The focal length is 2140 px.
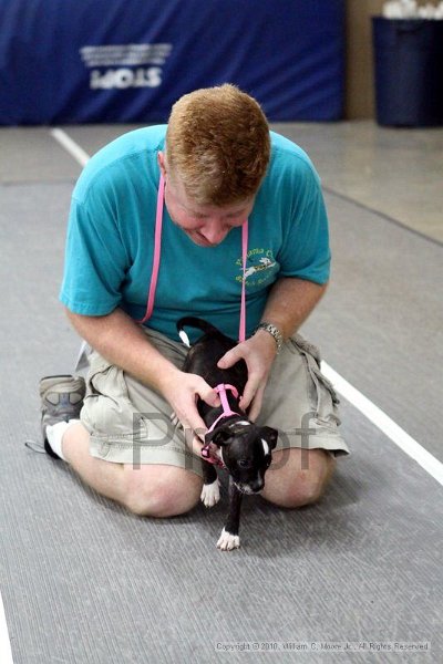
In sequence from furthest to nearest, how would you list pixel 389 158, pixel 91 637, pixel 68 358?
pixel 389 158 > pixel 68 358 > pixel 91 637

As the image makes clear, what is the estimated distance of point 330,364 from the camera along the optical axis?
6.89m

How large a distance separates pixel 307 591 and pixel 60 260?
5.02 meters

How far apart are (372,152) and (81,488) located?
30.0ft

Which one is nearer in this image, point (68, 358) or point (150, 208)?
point (150, 208)

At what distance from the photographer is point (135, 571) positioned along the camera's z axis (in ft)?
14.8

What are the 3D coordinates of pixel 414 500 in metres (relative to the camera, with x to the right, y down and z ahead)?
(0.46, 0.40, 5.12)

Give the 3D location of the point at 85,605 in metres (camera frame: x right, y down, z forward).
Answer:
(-0.27, 0.55, 4.26)

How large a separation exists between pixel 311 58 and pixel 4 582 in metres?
12.3

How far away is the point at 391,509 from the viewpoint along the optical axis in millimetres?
5035

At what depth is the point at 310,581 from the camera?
442 centimetres

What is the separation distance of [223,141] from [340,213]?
6.91 metres

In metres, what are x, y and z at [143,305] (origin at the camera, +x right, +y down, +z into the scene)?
(-0.19, -0.06, 5.12)

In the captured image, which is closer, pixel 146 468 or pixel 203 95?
pixel 203 95

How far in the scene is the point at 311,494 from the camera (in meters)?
4.97

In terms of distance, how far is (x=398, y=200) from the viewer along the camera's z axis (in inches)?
447

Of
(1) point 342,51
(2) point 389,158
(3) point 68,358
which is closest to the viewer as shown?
(3) point 68,358

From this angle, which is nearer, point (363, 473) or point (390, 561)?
point (390, 561)

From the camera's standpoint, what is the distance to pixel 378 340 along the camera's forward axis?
7309 millimetres

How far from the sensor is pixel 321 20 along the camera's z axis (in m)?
16.3

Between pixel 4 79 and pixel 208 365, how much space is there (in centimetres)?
1109

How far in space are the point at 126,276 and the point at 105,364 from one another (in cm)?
38

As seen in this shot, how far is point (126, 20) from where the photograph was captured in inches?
619
